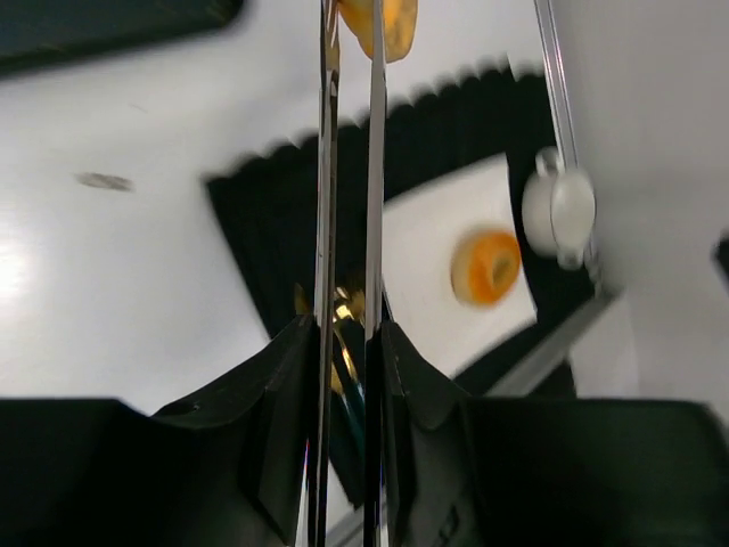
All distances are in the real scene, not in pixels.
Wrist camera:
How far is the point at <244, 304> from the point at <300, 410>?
0.279 meters
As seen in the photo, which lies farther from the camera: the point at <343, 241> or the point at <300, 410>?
The point at <343, 241>
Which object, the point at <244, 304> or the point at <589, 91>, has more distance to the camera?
The point at <589, 91>
